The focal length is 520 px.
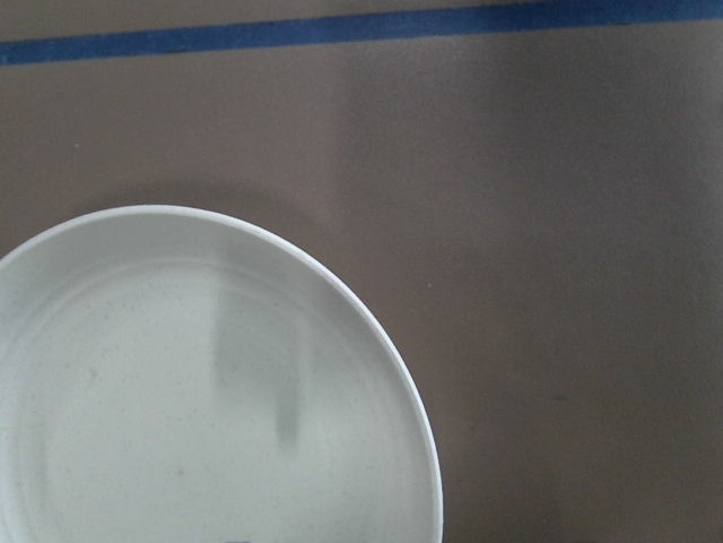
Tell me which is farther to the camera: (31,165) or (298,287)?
(31,165)

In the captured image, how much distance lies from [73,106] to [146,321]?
9.6 cm

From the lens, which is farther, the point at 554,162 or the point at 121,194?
the point at 121,194

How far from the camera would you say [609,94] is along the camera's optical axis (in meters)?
0.19

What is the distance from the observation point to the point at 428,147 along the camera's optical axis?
196mm

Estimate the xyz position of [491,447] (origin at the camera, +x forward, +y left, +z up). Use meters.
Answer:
(0.195, -0.048, -0.066)

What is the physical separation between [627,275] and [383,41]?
0.408 feet

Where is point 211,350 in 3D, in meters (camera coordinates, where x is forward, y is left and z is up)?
(0.204, 0.059, -0.031)

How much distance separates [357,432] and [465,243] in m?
0.08

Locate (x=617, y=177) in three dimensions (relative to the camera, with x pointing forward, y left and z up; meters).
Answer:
(0.187, -0.091, 0.033)

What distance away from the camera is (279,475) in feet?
0.66

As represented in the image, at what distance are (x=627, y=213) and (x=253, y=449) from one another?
0.17 meters

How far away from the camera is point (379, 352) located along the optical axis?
0.608 feet

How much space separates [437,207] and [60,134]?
160mm

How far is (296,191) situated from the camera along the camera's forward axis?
0.671 feet

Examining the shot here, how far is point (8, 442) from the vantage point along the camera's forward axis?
0.21 m

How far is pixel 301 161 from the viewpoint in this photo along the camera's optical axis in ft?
0.67

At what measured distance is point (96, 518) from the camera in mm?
212

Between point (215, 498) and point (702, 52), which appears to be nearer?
point (702, 52)

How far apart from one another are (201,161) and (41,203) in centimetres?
7.4

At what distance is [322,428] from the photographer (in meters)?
0.20
